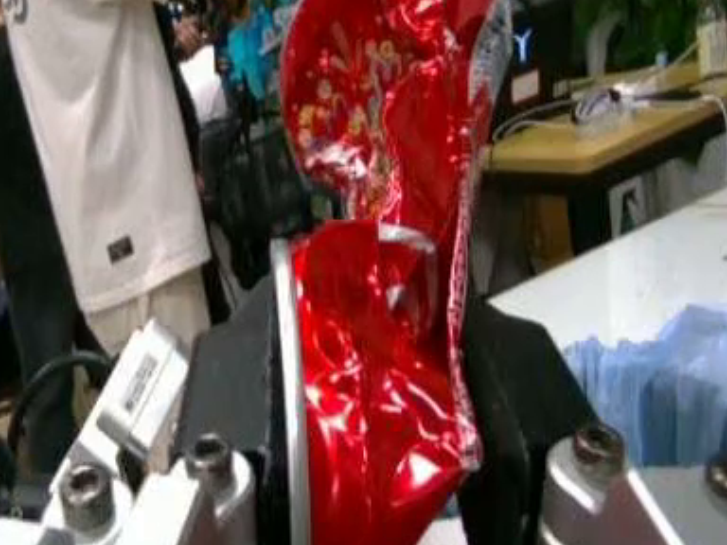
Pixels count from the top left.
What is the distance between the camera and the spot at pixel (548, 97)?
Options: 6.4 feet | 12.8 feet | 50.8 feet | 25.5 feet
6.4 feet
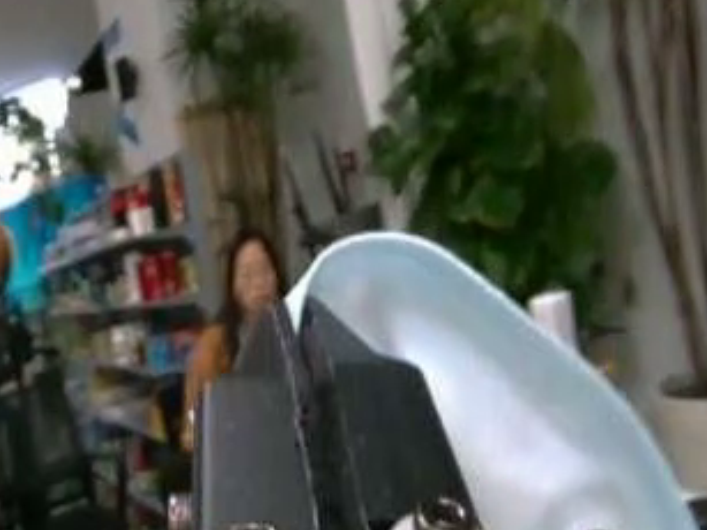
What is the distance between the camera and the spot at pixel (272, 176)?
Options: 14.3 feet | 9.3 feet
14.3 feet
